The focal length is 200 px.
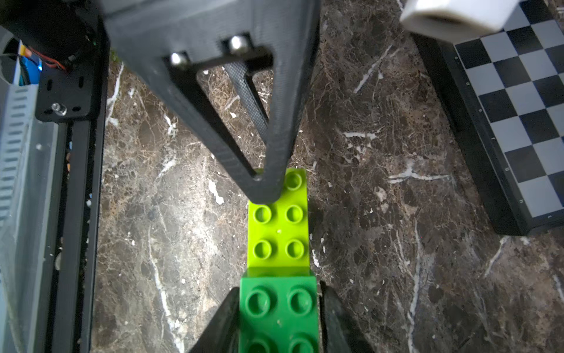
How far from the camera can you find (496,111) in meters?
0.213

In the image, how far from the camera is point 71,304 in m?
0.215

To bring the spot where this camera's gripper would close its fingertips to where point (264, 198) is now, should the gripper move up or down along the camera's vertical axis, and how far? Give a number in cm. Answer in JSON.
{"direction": "up", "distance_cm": 4.3}

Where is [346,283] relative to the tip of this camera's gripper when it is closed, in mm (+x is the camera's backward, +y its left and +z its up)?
(-119, -72, -52)

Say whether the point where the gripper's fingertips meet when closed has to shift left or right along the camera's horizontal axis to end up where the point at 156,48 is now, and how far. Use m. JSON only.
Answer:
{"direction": "left", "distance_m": 0.039}

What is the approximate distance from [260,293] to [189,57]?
0.082 m

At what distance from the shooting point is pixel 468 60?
0.224 meters

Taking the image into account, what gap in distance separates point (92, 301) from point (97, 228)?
73 mm

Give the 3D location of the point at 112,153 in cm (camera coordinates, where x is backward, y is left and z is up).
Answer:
(-24.5, 20.7, 3.3)

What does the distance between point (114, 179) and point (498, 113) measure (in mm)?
442

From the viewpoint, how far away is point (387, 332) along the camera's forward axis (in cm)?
20.5

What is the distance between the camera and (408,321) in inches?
8.12

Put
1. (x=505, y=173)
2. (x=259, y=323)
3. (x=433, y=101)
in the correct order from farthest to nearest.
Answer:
(x=433, y=101), (x=505, y=173), (x=259, y=323)

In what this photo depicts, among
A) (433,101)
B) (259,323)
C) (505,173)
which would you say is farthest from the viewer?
(433,101)

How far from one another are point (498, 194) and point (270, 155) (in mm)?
263

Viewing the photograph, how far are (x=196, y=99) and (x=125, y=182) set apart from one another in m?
0.223

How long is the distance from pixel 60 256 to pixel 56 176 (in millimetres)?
89

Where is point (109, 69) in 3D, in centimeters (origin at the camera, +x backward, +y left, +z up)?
(-26.5, 22.9, 14.1)

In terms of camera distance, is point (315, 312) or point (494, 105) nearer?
point (315, 312)

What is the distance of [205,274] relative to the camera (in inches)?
8.59

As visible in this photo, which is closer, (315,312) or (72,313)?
(315,312)

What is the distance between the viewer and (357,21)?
10.67 inches

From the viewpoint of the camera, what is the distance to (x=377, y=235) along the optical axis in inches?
8.73

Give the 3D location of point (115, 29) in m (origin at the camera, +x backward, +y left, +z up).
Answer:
(-0.060, 0.049, 0.043)

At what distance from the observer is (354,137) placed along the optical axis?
9.53 inches

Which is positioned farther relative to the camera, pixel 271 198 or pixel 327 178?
pixel 327 178

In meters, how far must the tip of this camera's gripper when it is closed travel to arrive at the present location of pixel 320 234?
0.136
